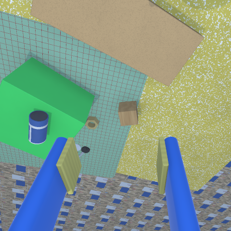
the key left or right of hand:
Left
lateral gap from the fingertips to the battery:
0.14 meters to the left
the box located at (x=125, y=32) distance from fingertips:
0.23 meters
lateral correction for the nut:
Left
